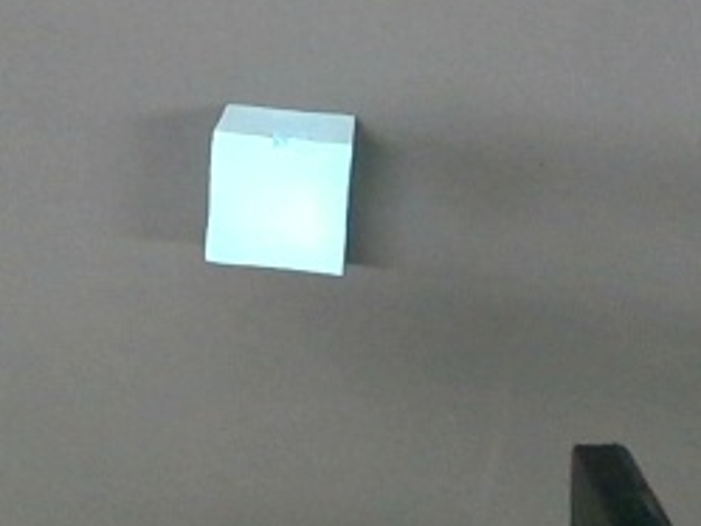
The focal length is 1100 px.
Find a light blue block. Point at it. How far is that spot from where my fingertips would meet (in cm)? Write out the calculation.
Where the fingertips would meet: at (258, 520), depth ≈ 16.4 cm
Light blue block: at (277, 215), depth ≈ 46.7 cm
Forward = object depth - fingertip depth = 46.7 - 16.4 = 30.3 cm
Right of the fingertips ≈ -1.1 cm
Down from the fingertips ≈ -1.6 cm
Distance = sqrt(forward^2 + right^2 + down^2) = sqrt(30.3^2 + (-1.1)^2 + (-1.6)^2) = 30.4 cm
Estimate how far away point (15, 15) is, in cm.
51.4
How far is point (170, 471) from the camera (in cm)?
56.0
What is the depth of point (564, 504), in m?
0.553
